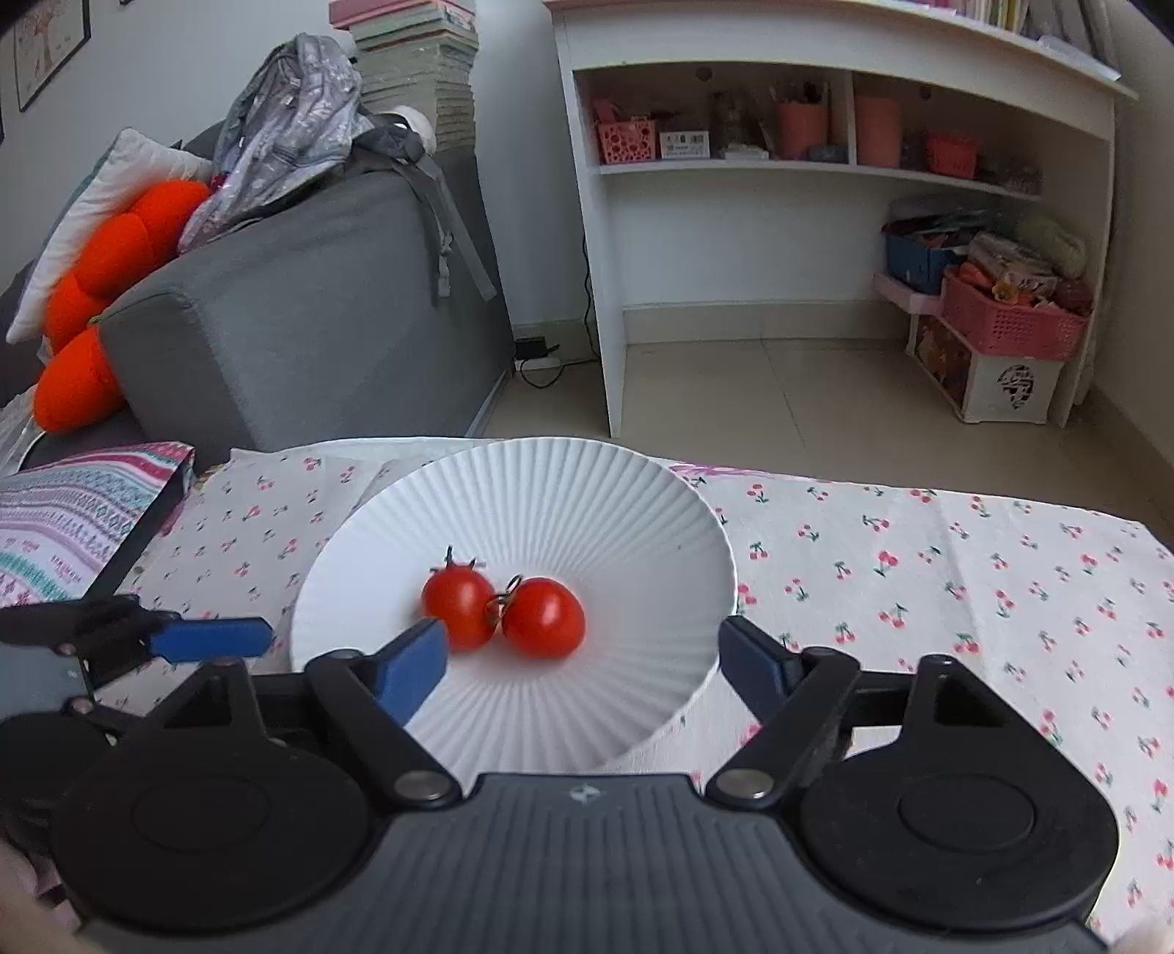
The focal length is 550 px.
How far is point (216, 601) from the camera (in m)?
0.32
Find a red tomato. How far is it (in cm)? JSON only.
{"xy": [544, 624], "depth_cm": 23.6}
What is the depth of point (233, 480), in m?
0.41
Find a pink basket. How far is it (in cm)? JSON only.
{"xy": [996, 329], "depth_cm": 72.4}
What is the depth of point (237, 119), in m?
0.63
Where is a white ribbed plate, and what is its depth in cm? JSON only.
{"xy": [588, 514], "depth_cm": 29.5}
